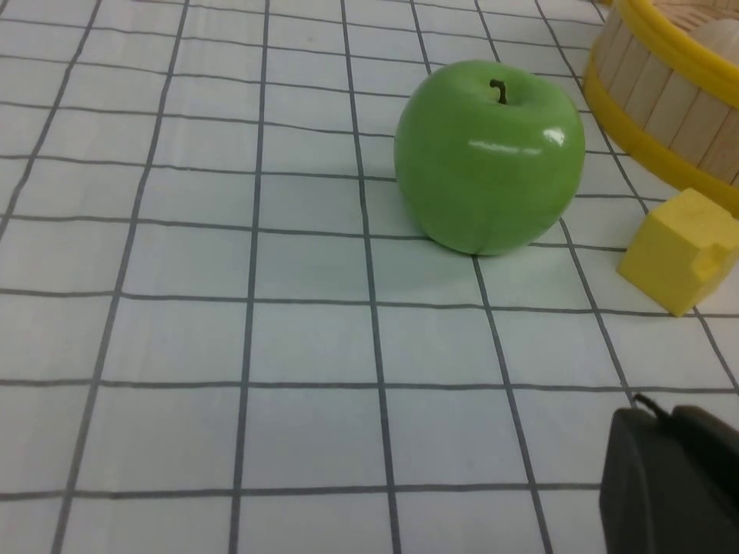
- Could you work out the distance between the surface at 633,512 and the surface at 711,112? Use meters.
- ~0.290 metres
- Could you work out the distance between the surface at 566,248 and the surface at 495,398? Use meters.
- ~0.097 metres
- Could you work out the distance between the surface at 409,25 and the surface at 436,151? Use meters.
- ~0.215 metres
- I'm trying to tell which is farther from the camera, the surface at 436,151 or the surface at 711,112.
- the surface at 711,112
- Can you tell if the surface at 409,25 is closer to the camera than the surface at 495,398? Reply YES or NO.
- NO
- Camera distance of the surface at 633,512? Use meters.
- ~0.099 metres
